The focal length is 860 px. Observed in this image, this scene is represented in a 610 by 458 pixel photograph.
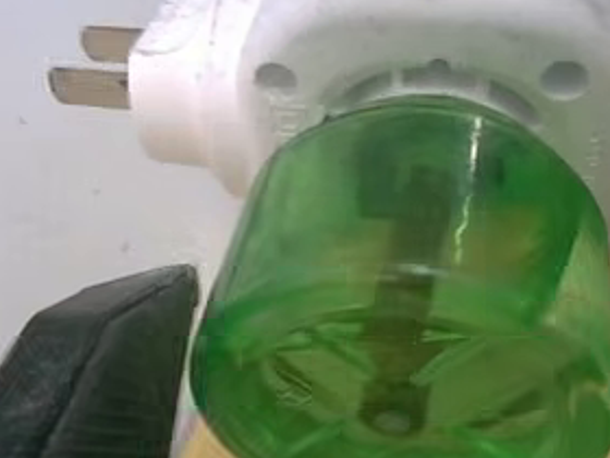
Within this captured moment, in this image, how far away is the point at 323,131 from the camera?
0.100m

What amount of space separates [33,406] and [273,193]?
3.8 cm

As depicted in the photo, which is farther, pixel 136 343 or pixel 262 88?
pixel 262 88

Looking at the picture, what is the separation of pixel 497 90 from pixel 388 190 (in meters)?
0.022

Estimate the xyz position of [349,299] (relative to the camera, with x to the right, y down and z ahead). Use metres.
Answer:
(0.004, 0.007, 0.082)

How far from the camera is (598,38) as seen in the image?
0.313ft

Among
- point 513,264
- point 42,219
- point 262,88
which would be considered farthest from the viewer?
point 42,219

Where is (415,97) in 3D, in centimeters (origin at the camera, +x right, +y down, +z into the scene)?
(1.3, -1.5, 9.9)

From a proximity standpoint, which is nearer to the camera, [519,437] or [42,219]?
[519,437]

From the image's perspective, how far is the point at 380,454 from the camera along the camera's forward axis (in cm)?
9.6

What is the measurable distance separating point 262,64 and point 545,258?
0.043 meters

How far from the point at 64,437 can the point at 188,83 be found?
63mm

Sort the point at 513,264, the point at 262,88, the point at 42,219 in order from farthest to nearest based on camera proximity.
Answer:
the point at 42,219 → the point at 262,88 → the point at 513,264

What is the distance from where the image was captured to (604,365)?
0.083 meters

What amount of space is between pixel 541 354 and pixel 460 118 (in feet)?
0.092

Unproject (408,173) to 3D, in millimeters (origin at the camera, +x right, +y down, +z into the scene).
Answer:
(11, -6, 91)

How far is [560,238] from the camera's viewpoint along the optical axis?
0.090 meters

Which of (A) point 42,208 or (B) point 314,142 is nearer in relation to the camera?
(B) point 314,142

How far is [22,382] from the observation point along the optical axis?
0.073 meters

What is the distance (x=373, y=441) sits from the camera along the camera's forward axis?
95 millimetres

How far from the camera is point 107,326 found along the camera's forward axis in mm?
80

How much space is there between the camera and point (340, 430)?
9.5 cm
